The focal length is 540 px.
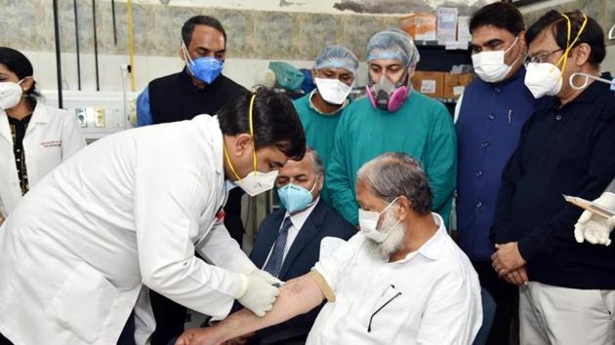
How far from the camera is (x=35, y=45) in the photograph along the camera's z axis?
12.5 ft

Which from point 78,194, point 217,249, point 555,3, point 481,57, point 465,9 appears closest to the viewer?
point 78,194

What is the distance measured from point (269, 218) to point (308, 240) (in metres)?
0.26

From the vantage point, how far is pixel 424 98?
2.32 metres

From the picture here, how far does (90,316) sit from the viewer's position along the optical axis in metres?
1.44

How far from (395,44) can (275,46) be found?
2.08 m

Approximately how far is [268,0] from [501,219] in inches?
113

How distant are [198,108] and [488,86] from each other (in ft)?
4.39

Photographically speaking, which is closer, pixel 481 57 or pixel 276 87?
pixel 481 57

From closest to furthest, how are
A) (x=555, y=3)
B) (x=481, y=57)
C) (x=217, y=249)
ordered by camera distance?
(x=217, y=249)
(x=481, y=57)
(x=555, y=3)

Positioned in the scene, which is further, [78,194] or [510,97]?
[510,97]

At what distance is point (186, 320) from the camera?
3.20 m

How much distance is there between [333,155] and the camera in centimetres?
242

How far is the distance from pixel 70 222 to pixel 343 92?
149cm

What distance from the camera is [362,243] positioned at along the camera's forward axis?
1821mm

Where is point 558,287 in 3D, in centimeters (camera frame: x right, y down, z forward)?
(84, 38, 179)

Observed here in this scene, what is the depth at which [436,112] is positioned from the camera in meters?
2.26

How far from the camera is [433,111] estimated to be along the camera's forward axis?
2.26m

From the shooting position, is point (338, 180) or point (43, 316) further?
point (338, 180)

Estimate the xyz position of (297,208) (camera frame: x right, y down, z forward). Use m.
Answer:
(-0.04, 0.14, 2.09)

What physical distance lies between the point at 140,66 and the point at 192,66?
165 cm

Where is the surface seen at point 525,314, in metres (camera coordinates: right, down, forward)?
(0.81, 0.53, 1.98)

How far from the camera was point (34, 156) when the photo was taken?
2.49 meters
